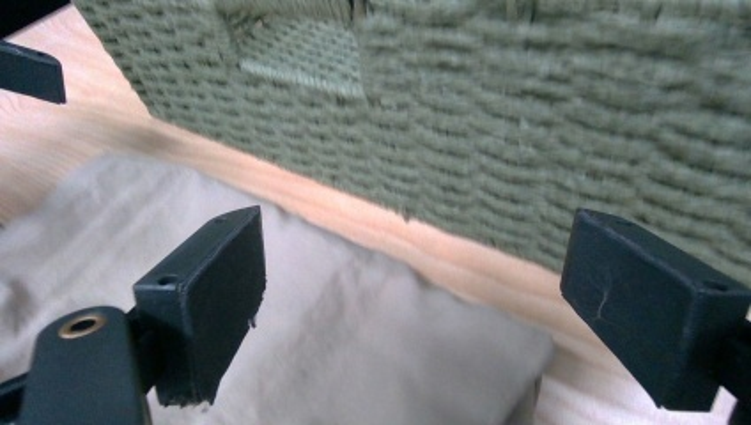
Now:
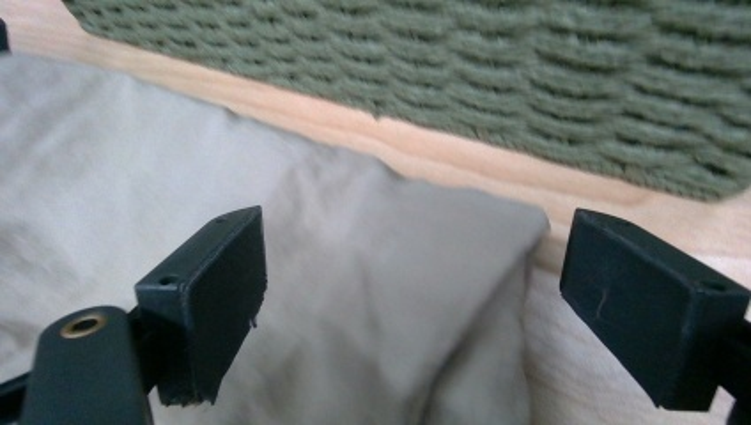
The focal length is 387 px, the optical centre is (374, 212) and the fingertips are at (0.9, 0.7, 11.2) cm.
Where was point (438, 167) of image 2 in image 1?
[460, 271]
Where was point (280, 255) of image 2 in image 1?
[325, 351]
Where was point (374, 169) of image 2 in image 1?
[405, 274]
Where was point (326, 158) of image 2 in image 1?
[365, 261]
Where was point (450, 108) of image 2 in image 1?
[474, 212]
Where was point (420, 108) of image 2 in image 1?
[446, 216]
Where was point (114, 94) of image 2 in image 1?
[183, 189]
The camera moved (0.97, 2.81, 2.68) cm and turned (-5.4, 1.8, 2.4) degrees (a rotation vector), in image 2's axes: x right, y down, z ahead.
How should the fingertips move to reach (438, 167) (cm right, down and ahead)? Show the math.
Match in image 1: (460, 271)
Lens distortion: small
Without the rotation = (460, 271) rotated by (5.4, -1.8, -2.4) degrees = (448, 231)
Parallax in y = 231 - 167 = 64 px
Pixels from centre = 231 - 212 = 19 px
Depth = (focal length · move down - pixels from centre · move ahead) / parallax = (387 · 2.81 - 19 · 2.68) / 64 = (1087.47 - 50.92) / 64 = 1036.55 / 64 = 16.2 cm
Right of the camera = (x - centre x) · depth / focal length = (438 - 374) · 16.2 / 387 = 2.7 cm
Down from the camera = (y - centre y) · depth / focal length = (167 - 212) · 16.2 / 387 = -1.9 cm
Offset = (right, down, depth) - fingertips = (2.7, -1.9, 16.2) - (0.9, 0.7, 11.2) = (1.8, -2.6, 5.0) cm
If I closed now, would that point be between the fingertips? no
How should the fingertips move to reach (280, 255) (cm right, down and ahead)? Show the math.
Match in image 1: (325, 351)
Lens distortion: small
Without the rotation = (325, 351) rotated by (5.4, -1.8, -2.4) degrees = (319, 314)
Parallax in y = 314 - 255 = 59 px
Pixels from centre = 314 - 212 = 102 px
Depth = (focal length · move down - pixels from centre · move ahead) / parallax = (387 · 2.81 - 102 · 2.68) / 59 = (1087.47 - 273.36) / 59 = 814.11 / 59 = 13.8 cm
Right of the camera = (x - centre x) · depth / focal length = (280 - 374) · 13.8 / 387 = -3.4 cm
Down from the camera = (y - centre y) · depth / focal length = (255 - 212) · 13.8 / 387 = 1.5 cm
Offset = (right, down, depth) - fingertips = (-3.4, 1.5, 13.8) - (0.9, 0.7, 11.2) = (-4.3, 0.8, 2.6) cm
If I closed now, would that point be between the fingertips? no
